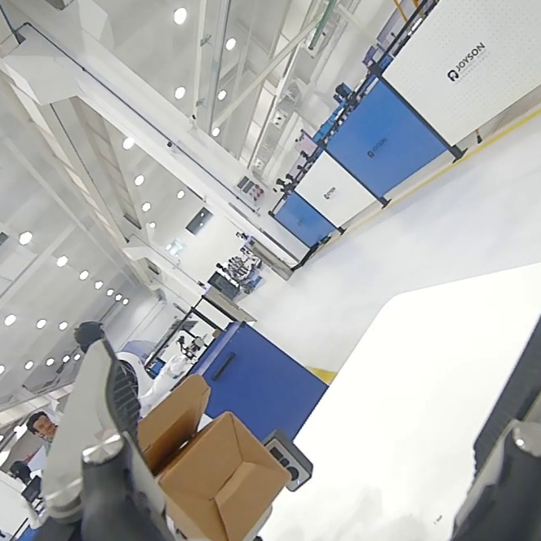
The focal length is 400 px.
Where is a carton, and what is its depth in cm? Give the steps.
Location: (219, 480)
Edge pixels: (152, 411), (254, 524)
Size in pixels = √((254 − 152)² + (524 − 411)²) = 152 px
Real size ≈ 12.1 cm
Distance = focal length × real size ÷ size in pixels = 400 × 12.1 ÷ 152 = 31.8 cm
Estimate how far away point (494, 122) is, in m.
3.955
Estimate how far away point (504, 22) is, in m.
2.887
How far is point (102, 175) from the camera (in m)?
5.352
